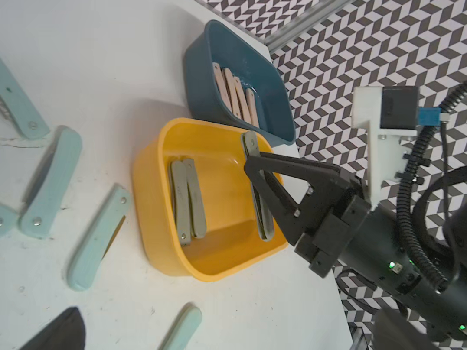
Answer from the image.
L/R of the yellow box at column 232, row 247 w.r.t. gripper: right
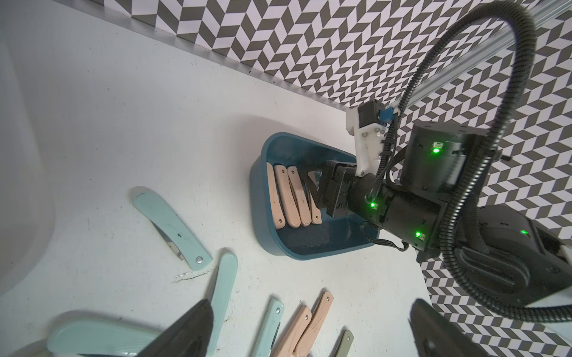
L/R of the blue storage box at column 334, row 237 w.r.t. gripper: right
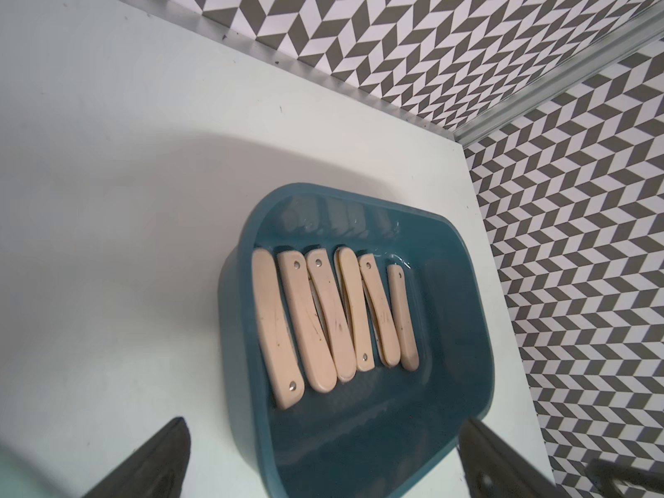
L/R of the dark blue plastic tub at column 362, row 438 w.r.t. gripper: right
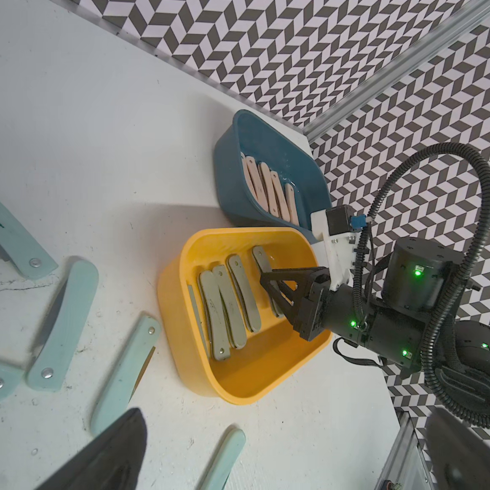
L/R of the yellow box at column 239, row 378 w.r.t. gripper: left
